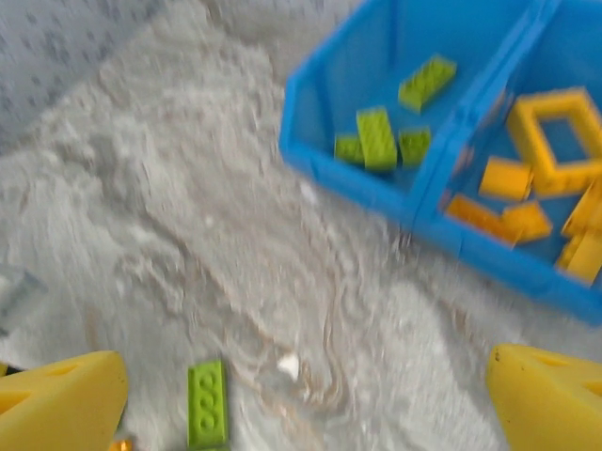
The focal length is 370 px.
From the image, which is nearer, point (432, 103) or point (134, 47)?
point (432, 103)

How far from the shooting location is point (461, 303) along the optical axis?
0.322m

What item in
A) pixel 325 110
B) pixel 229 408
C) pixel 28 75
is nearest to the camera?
pixel 229 408

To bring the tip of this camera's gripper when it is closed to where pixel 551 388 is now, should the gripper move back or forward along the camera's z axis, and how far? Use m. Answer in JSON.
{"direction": "back", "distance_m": 0.023}

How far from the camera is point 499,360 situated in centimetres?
8.9

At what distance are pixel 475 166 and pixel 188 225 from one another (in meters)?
0.311

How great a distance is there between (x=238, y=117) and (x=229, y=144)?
43mm

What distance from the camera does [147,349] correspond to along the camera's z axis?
35.2cm

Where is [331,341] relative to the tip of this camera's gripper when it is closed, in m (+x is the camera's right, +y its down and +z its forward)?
(0.025, 0.068, 0.233)

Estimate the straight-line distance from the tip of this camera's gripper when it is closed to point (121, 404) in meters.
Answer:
0.049

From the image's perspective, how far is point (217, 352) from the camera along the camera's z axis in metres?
0.339

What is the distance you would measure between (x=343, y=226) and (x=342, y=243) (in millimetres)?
19

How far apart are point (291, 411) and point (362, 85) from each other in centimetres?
34.7

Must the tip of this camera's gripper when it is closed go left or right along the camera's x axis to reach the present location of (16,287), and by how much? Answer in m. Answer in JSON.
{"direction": "left", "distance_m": 0.193}

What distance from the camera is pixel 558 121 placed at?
0.384 m

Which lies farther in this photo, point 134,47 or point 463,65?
point 134,47

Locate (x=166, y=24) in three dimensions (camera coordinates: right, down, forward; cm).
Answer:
(-22.7, -33.5, 60.6)

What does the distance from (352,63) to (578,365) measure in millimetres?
367

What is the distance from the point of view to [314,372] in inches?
12.46

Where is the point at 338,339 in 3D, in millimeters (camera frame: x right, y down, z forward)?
(32, 101, 326)

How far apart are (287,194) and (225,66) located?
249 millimetres

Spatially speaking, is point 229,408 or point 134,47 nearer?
point 229,408

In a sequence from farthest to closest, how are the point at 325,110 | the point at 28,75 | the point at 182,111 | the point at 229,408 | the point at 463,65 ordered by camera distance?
the point at 28,75 → the point at 182,111 → the point at 463,65 → the point at 325,110 → the point at 229,408

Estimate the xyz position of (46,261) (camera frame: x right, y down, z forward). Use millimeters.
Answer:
(-295, 41, 420)

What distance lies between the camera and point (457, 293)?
0.327 metres

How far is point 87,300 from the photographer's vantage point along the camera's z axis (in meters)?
0.388

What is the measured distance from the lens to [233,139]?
459 mm
